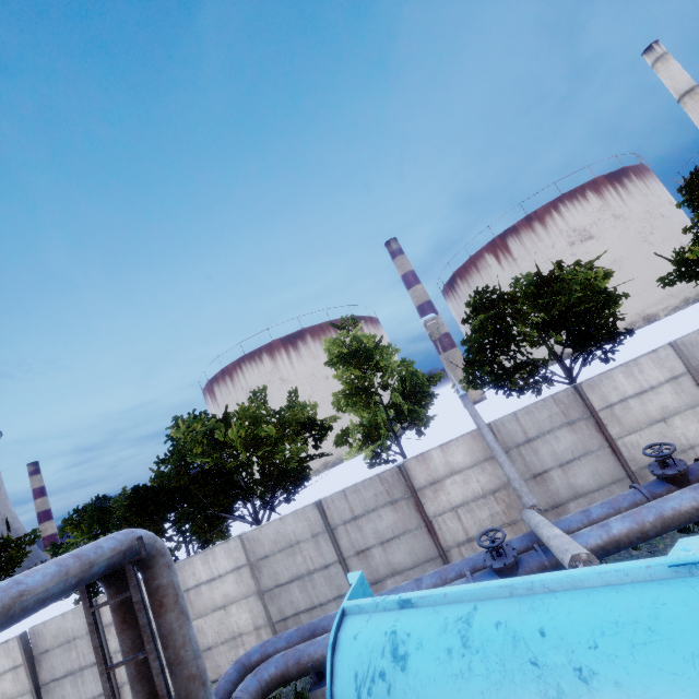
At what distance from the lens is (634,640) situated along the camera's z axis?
316 cm

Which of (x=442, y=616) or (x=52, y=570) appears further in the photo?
(x=52, y=570)

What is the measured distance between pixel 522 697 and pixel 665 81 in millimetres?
110406

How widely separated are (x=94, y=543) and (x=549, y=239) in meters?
85.2

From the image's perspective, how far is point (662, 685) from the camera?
9.48ft

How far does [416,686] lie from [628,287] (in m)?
84.0

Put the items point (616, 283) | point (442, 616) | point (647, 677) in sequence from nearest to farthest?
point (647, 677) → point (442, 616) → point (616, 283)

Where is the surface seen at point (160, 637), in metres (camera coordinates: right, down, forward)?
(-3.58, 5.43, 6.59)

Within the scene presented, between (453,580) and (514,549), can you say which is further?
(453,580)

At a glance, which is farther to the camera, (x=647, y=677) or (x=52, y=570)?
(x=52, y=570)

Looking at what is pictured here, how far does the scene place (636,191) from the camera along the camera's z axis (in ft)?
234

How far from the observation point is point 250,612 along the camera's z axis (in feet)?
36.5

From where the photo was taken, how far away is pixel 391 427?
57.0 ft

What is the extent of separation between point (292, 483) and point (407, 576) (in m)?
5.90

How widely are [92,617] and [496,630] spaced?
697 centimetres

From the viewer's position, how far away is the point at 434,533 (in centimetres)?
1045

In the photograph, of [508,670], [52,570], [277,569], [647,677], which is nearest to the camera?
[647,677]

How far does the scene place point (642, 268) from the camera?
67.4 metres

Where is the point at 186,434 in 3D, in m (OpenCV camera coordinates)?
(-6.26, 3.24, 13.40)

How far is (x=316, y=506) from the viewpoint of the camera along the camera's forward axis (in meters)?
11.1

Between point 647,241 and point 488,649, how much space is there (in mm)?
89034

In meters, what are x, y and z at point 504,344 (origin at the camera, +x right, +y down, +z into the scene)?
(6.76, -0.22, 15.30)

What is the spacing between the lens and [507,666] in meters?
3.63
